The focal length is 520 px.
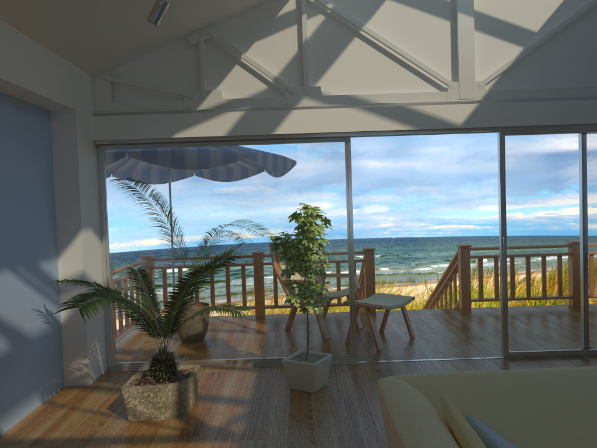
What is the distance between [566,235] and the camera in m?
4.48

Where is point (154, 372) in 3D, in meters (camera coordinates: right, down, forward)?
(-0.98, 1.01, 3.51)

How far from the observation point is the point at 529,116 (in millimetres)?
4375

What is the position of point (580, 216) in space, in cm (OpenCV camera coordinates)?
(245, -6, 448)

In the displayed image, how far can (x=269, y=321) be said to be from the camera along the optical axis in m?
4.56

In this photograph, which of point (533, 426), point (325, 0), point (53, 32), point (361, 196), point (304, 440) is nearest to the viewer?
point (533, 426)

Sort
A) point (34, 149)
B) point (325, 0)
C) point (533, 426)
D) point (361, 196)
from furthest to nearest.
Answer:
point (361, 196), point (325, 0), point (34, 149), point (533, 426)

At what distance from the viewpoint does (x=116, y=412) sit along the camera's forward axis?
3583 millimetres

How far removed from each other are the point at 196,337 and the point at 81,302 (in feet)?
5.62

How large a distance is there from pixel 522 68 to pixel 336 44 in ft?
5.31

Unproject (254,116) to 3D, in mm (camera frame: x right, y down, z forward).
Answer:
(-373, -905, 4376)

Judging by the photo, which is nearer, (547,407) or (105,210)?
(547,407)

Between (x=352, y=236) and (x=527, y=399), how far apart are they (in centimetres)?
254

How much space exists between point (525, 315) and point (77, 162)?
13.0 feet

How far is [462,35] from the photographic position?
4.39 metres

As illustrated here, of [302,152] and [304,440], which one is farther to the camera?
[302,152]

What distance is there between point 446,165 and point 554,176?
21.4 feet

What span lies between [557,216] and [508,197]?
45 centimetres

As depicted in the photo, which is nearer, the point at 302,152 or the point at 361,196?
the point at 302,152

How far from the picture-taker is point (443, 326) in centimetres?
570

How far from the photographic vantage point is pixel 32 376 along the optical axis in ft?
12.0

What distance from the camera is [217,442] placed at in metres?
3.08

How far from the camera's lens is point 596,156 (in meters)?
4.46
